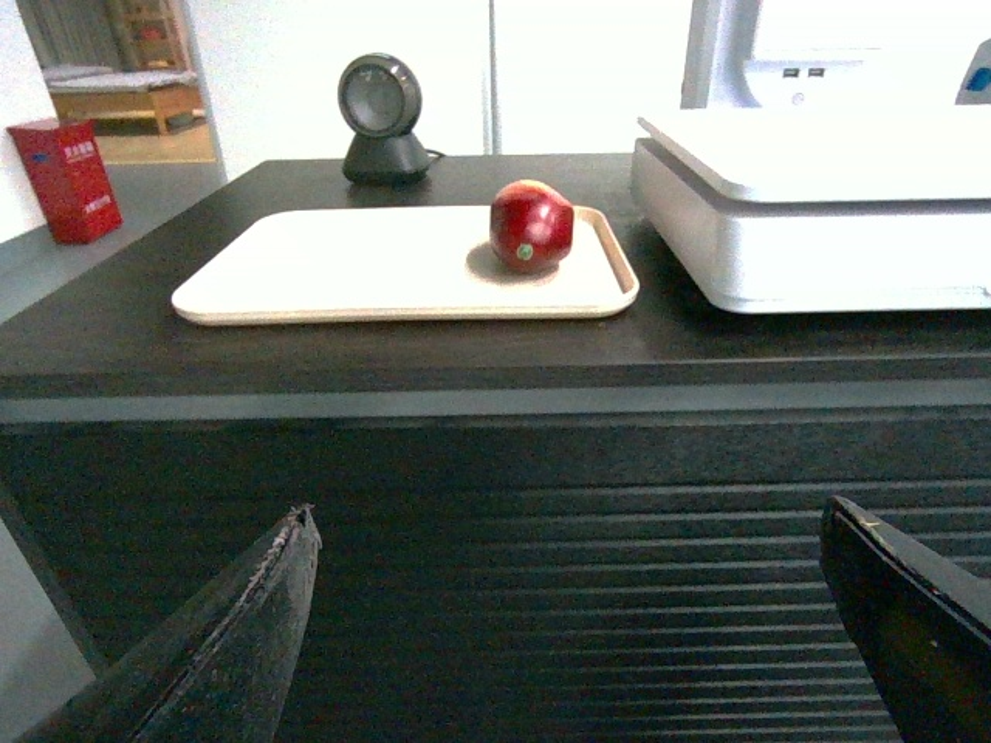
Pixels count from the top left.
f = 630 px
The width of the dark red mango is 2.3 inches.
Comparing the round barcode scanner and the dark red mango, the more distant object is the round barcode scanner.
The length of the round barcode scanner is about 5.2 inches.
The 3D distance between the dark red mango and the round barcode scanner comes to 14.4 inches.
The width across the round barcode scanner works out to 3.3 inches.
